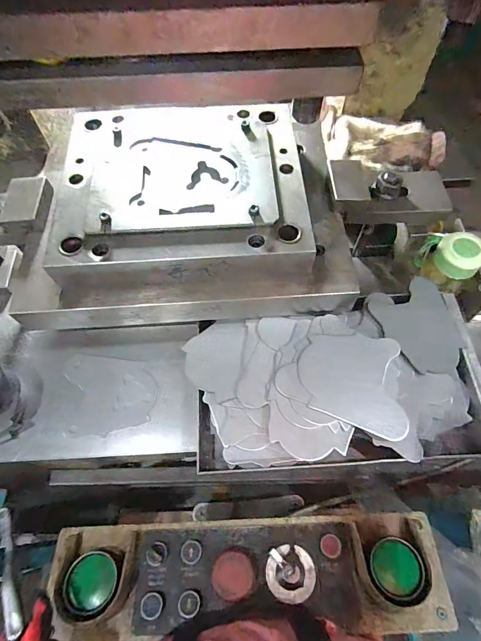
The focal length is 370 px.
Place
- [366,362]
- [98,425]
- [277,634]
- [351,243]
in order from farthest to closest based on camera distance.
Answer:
[351,243]
[98,425]
[366,362]
[277,634]

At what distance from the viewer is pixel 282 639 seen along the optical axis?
0.37m

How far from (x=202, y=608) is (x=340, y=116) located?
2.895 ft

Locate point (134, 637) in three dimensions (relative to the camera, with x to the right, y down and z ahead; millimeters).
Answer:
(-142, 429, 494)

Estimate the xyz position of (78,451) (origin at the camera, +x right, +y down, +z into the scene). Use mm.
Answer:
(-237, 193, 541)

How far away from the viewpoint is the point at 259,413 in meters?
0.48

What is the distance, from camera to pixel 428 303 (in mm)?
545

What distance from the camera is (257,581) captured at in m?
0.51

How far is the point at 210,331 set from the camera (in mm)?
529

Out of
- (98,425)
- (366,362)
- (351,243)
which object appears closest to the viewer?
(366,362)

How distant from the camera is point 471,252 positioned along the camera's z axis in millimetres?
533

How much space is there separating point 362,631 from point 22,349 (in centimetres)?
64.7

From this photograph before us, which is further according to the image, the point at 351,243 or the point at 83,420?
the point at 351,243

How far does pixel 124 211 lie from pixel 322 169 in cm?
31.9

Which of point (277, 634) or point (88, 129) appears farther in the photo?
point (88, 129)

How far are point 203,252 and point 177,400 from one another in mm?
246

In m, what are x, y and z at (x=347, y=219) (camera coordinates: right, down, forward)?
(0.184, -0.172, 0.628)

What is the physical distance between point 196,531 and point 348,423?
0.29 meters

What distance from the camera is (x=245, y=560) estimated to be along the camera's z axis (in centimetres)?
51.9

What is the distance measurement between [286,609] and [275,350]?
35.0cm

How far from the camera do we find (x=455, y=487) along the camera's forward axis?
76.9cm

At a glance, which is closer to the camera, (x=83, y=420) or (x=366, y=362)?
(x=366, y=362)

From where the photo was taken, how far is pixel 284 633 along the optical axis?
0.39m
